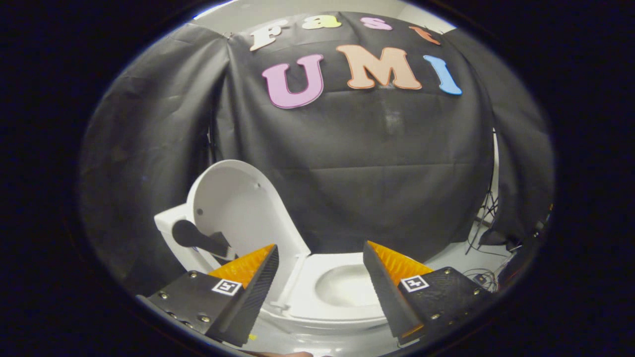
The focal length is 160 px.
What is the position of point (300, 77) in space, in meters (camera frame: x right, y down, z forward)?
(-0.100, -0.584, 0.605)

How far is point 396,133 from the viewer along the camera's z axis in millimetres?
604

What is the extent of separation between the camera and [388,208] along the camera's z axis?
0.67 metres

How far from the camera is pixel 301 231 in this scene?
0.79 meters

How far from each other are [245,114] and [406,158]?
0.80 meters

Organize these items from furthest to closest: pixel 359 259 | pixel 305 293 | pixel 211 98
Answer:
pixel 211 98
pixel 359 259
pixel 305 293

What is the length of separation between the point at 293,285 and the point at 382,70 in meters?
0.99

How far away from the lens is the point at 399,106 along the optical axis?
571mm

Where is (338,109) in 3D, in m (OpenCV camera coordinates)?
(0.073, -0.374, 0.627)

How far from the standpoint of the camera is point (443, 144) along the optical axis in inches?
22.02

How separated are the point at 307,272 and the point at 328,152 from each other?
534mm

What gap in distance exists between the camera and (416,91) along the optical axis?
1.742ft

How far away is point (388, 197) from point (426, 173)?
213 millimetres

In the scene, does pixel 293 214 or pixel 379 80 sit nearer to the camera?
pixel 379 80

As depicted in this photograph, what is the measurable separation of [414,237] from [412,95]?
77.2cm

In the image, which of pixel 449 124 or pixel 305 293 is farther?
pixel 449 124

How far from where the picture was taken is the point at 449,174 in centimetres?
57.6

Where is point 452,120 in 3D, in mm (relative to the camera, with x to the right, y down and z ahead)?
(622, -352, 524)

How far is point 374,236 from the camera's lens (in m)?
0.71

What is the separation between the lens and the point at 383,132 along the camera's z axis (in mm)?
615

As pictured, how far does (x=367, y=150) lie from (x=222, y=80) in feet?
3.01

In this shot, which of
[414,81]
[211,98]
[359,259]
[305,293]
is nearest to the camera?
[305,293]

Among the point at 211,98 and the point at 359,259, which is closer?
the point at 359,259
